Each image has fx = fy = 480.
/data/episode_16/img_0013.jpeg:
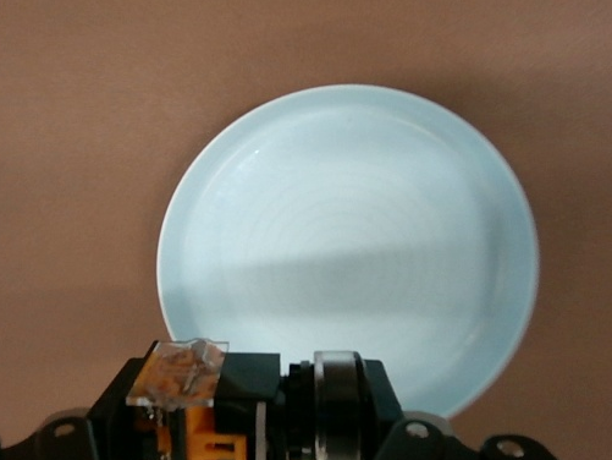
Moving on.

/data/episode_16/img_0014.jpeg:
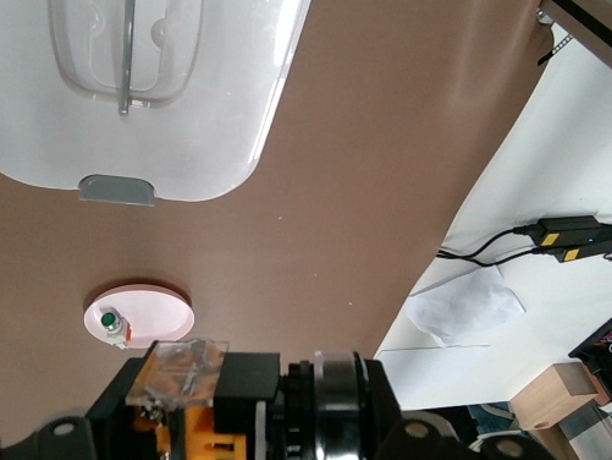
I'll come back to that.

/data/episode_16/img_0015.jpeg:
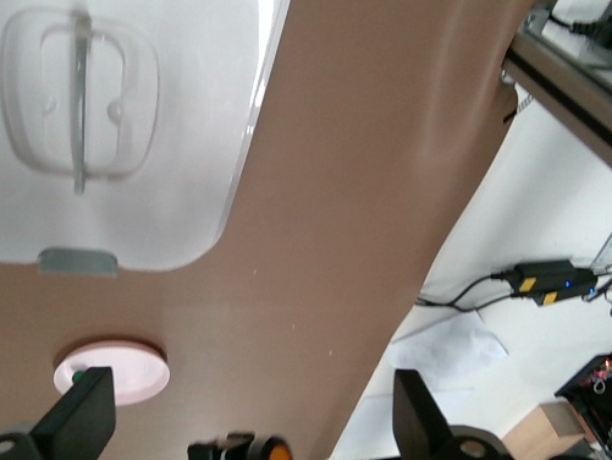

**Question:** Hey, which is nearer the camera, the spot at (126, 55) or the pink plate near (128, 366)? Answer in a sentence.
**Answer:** In this photo, of the spot at (126, 55) and the pink plate near (128, 366), the one closer to the camera is the spot at (126, 55).

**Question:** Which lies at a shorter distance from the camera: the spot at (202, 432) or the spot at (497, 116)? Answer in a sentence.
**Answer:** Checking the spot at (202, 432) against the spot at (497, 116), the one with less depth is the spot at (497, 116).

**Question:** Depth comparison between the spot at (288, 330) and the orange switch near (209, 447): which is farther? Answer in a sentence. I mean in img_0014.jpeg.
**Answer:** When the spot at (288, 330) and the orange switch near (209, 447) are compared by camera distance, the farther is the spot at (288, 330).

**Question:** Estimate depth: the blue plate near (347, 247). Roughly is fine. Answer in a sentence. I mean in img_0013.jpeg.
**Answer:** The range from the camera to the blue plate near (347, 247) is 24 cm.

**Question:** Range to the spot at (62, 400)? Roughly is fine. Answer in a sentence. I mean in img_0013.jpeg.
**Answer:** The spot at (62, 400) appears at a camera distance of 27 cm.

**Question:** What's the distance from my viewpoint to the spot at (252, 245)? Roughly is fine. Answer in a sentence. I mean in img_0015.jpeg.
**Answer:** The camera is separated from the spot at (252, 245) by 65 cm.

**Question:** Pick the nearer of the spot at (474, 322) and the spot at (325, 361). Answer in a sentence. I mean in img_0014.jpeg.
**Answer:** Between the spot at (474, 322) and the spot at (325, 361), the one closer to the camera is the spot at (325, 361).

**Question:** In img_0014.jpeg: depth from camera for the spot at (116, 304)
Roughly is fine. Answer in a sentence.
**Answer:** In camera coordinates, the spot at (116, 304) has a depth of 78 cm.

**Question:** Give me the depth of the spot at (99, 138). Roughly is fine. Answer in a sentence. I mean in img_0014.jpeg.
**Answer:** The spot at (99, 138) sits 37 cm from the camera.

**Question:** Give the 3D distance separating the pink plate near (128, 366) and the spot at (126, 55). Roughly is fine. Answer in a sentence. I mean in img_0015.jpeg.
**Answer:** Taking depth into account, the pink plate near (128, 366) and the spot at (126, 55) are 62 cm apart.

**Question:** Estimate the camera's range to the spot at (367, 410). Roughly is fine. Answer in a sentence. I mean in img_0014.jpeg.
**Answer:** From the lens, the spot at (367, 410) is about 13 cm away.

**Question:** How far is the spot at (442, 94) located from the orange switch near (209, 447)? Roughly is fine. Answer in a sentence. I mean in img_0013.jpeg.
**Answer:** The straight-line distance between the spot at (442, 94) and the orange switch near (209, 447) is 19 cm.

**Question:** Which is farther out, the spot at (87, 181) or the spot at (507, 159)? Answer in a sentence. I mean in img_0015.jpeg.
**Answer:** Of the spot at (87, 181) and the spot at (507, 159), the one sitting further away is the spot at (507, 159).

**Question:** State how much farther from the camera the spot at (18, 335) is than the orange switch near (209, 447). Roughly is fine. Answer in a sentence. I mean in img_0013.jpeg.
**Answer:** The distance from the camera to the spot at (18, 335) exceeds that to the orange switch near (209, 447) by 13 cm.

